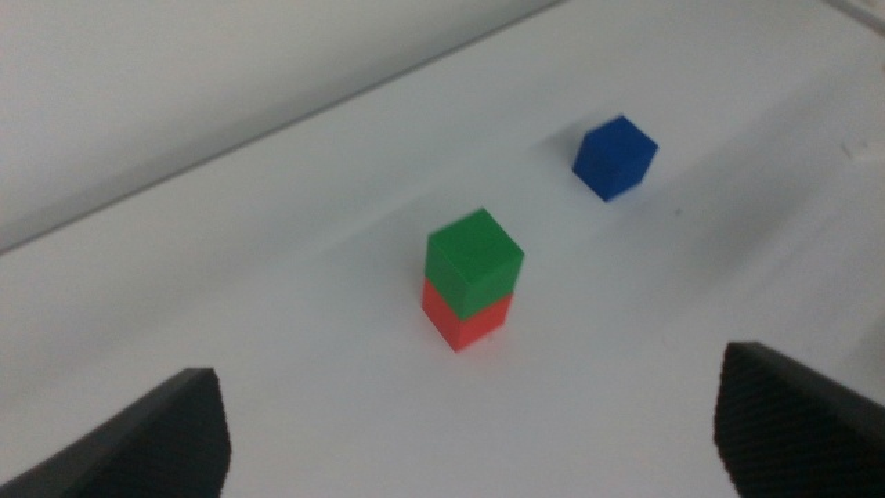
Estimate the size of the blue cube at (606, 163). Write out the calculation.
Physical size ≈ 6.8 cm
Opposite edges: (588, 184), (638, 130)
Size in pixels = sqrt((638 - 588)^2 + (184 - 130)^2) = 74 px
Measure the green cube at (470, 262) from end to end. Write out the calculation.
Physical size ≈ 6.6 cm
Opposite edges: (437, 289), (507, 234)
Size in pixels = sqrt((507 - 437)^2 + (289 - 234)^2) = 89 px
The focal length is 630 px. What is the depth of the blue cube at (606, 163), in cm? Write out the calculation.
Depth = focal length * physical size / size in pixels = 630 * 6.8 / 74 = 57.9 cm
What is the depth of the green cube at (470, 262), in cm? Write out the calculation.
Depth = focal length * physical size / size in pixels = 630 * 6.6 / 89 = 46.7 cm
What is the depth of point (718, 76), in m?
0.733
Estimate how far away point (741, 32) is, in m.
0.790
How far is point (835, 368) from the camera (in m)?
0.523
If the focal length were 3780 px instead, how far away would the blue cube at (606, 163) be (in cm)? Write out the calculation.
Depth = focal length * physical size / size in pixels = 3780 * 6.8 / 74 = 347.4 cm
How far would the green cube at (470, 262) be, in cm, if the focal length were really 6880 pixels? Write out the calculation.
Depth = focal length * physical size / size in pixels = 6880 * 6.6 / 89 = 510.2 cm
